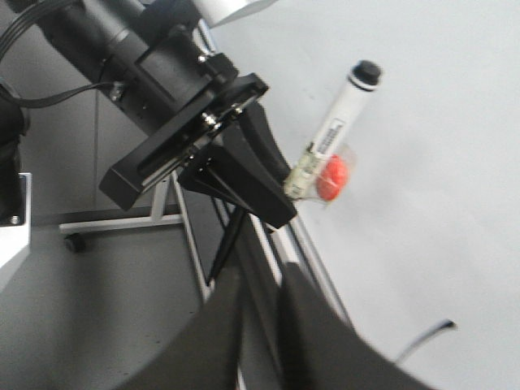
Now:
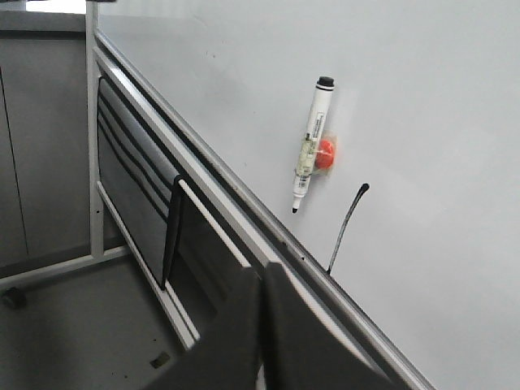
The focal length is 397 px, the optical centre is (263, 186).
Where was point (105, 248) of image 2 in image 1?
[164, 213]
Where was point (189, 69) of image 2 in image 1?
[280, 97]
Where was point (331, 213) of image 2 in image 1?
[401, 326]
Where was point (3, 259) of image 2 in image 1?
[72, 206]
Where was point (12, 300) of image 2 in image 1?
[73, 244]
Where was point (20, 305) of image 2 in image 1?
[79, 249]
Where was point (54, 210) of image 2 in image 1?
hidden
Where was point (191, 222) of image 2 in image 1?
[247, 239]
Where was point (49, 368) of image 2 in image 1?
[93, 316]
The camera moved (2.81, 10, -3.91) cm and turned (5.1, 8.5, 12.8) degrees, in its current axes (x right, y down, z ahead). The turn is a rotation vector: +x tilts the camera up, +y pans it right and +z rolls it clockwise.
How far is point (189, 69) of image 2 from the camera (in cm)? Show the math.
In image 1: (280, 97)
Lens distortion: small
Without the rotation = (280, 97) rotated by (-5.1, -8.5, -12.8) degrees = (205, 138)
Parallax in y = 138 - 69 = 69 px
Pixels from centre = 138 - 186 = -48 px
Depth = (focal length × move down - pixels from centre × move ahead) / parallax = (397 × 10 - (-48) × (-3.91)) / 69 = (3970 - 187.68) / 69 = 3782.32 / 69 = 54.8 cm
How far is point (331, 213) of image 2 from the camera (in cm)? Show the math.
In image 1: (401, 326)
Lens distortion: small
Without the rotation = (401, 326) rotated by (-5.1, -8.5, -12.8) degrees = (372, 332)
Parallax in y = 332 - 213 = 119 px
Pixels from centre = 332 - 186 = 146 px
Depth = (focal length × move down - pixels from centre × move ahead) / parallax = (397 × 10 - 146 × (-3.91)) / 119 = (3970 - (-570.86)) / 119 = 4540.86 / 119 = 38.2 cm
